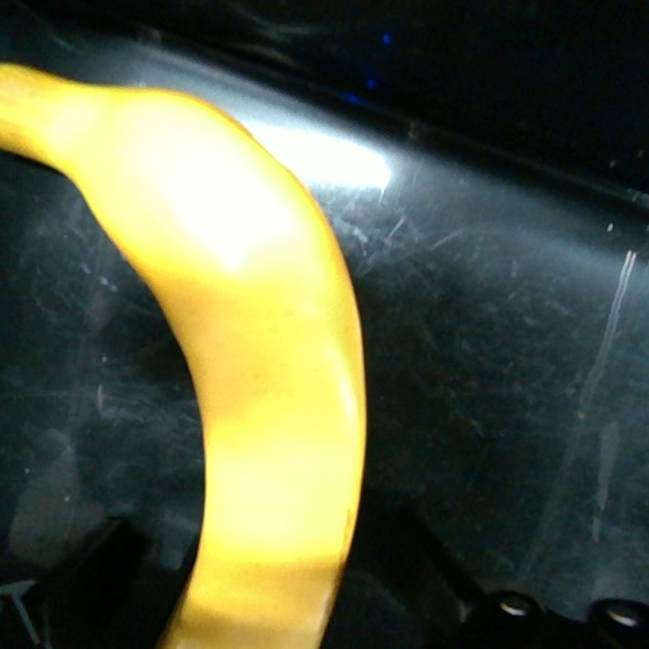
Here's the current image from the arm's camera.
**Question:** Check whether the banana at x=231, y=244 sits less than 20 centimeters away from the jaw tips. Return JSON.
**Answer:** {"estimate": true}

